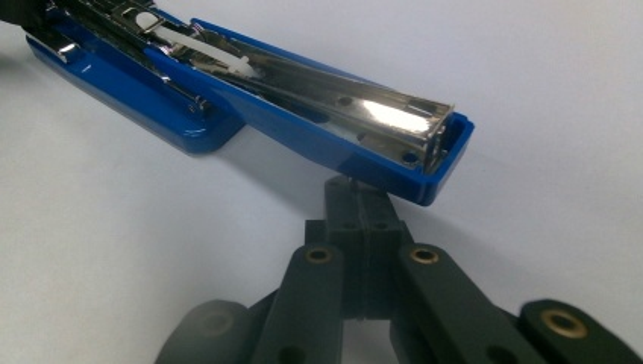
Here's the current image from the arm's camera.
Operator: Tell me how far into the scene the blue top cover seen at (304, 123) sits, measured from the camera.
Robot: Approximately 0.094 metres
Operator: From the camera's point of view, which is nearer: the surface at (375, 261) or the surface at (23, 283)?
Robot: The surface at (375, 261)
Operator: How far does the surface at (273, 205) lie from the point of view of this shot?
Robot: Approximately 0.120 metres
Operator: What's the z-distance of the surface at (333, 89) from the camera?
Robot: Approximately 0.098 metres
